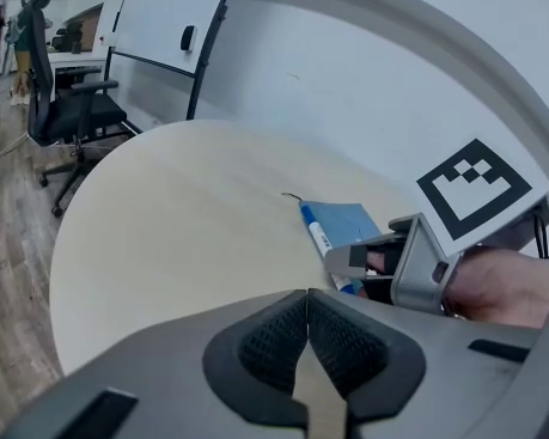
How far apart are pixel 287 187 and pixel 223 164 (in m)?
0.139

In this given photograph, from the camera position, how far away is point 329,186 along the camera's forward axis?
44.6 cm

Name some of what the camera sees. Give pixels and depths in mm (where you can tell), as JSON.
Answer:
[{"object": "notebook", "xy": [354, 220], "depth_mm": 330}, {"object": "marker", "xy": [316, 236], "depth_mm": 260}, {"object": "whiteboard", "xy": [201, 6]}]

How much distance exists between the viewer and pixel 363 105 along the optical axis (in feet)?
2.284

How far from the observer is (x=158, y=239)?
19.0 centimetres

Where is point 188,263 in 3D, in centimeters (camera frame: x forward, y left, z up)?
(18.3, 8.9, -4.6)

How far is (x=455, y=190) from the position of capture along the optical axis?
0.073m

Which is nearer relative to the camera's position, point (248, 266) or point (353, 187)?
point (248, 266)

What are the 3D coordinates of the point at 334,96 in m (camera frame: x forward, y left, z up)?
(0.739, -0.279, 0.612)

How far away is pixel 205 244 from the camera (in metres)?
0.207

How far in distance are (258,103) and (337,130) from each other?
491 millimetres

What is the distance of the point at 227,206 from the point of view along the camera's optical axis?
26.6 centimetres

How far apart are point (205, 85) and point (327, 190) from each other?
120.8 cm

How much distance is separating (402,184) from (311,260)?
834 mm

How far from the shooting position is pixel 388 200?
53.2cm

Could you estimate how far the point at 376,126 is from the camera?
71.0 cm

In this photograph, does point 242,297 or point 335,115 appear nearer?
point 242,297

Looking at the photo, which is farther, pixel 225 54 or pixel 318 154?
pixel 225 54
